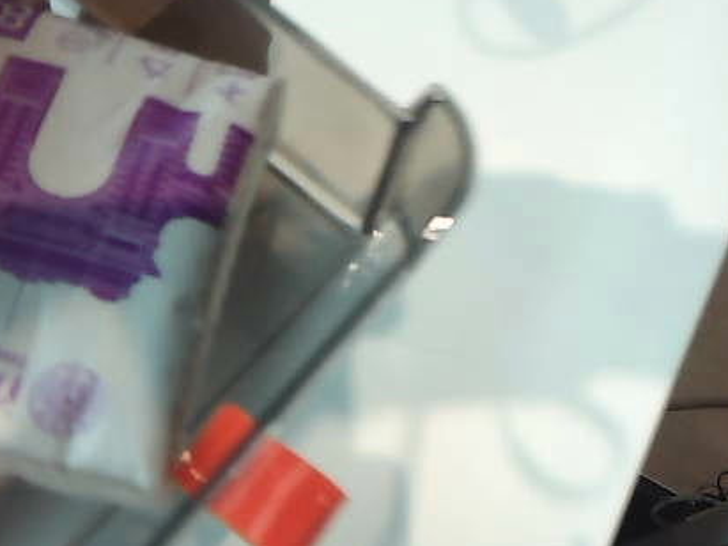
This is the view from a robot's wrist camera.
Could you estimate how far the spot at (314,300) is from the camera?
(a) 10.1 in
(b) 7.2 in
a
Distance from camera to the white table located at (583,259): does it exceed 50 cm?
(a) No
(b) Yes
a
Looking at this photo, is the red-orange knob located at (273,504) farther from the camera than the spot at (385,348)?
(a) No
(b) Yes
a
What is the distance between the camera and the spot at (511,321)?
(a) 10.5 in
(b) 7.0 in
a
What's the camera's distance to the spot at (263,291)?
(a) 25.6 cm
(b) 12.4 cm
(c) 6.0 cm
a
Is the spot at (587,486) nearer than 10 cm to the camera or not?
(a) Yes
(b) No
b
